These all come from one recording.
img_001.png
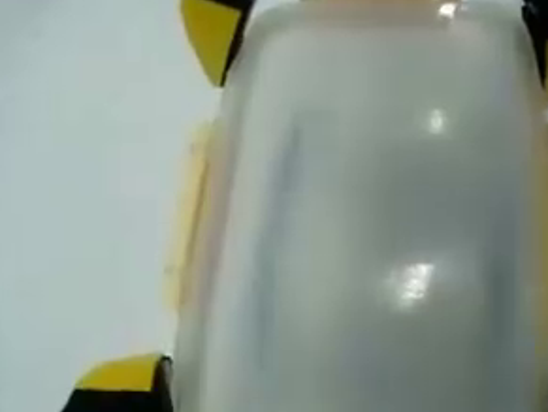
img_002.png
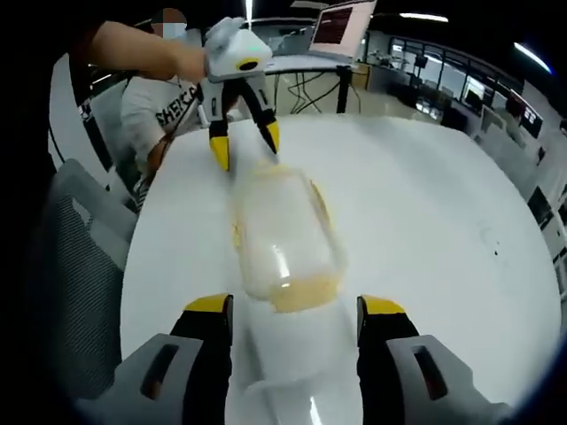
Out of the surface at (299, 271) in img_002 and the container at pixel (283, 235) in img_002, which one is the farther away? Farther: the container at pixel (283, 235) in img_002
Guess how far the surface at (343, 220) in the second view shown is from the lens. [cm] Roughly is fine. 23 centimetres, roughly.
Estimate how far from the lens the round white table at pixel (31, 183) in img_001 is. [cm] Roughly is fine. Approximately 28 centimetres.
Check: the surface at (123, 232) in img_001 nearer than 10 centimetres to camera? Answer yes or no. no
